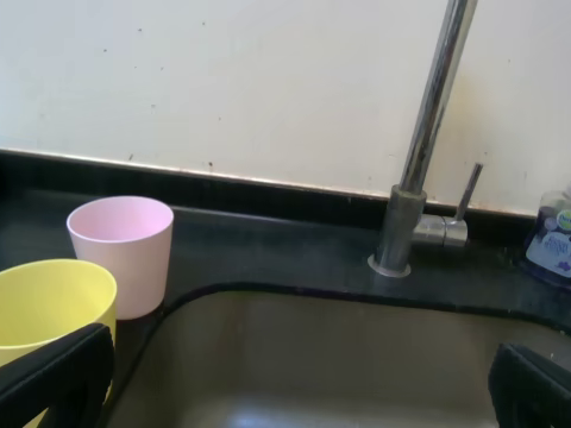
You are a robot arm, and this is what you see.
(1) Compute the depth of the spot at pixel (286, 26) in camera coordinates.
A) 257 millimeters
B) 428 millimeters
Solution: B
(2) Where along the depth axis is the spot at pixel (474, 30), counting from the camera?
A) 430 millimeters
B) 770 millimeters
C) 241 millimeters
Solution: A
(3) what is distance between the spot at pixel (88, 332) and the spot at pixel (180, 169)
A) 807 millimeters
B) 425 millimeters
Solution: B
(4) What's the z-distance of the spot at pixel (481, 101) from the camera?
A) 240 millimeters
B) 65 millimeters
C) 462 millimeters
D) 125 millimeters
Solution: C
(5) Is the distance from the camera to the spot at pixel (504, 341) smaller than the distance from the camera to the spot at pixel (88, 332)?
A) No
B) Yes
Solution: A
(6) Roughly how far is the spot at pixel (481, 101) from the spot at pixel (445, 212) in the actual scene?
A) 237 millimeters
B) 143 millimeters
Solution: B
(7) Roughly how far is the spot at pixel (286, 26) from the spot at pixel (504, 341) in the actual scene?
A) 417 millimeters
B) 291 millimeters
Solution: A
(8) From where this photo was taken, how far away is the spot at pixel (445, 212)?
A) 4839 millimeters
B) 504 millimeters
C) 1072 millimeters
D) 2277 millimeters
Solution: B
